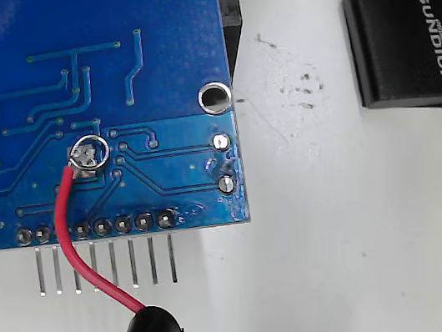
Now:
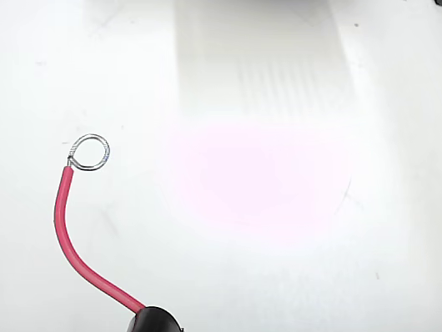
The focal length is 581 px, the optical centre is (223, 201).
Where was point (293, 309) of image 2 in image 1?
out of view
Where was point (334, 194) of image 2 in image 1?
out of view
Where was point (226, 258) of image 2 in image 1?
out of view
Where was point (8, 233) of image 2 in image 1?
out of view
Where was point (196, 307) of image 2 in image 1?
out of view
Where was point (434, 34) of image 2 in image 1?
[350, 171]
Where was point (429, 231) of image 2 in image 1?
out of view
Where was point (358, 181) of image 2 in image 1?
out of view
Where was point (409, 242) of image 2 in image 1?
out of view
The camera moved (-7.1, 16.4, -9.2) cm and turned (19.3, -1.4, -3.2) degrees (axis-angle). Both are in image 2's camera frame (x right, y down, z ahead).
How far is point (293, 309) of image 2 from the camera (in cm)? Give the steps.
Match in image 1: out of view, so can't triangulate
Depth by eye ≈ 23.5 cm
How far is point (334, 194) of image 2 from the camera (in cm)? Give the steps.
Match in image 1: out of view, so can't triangulate
Depth by eye ≈ 25.8 cm
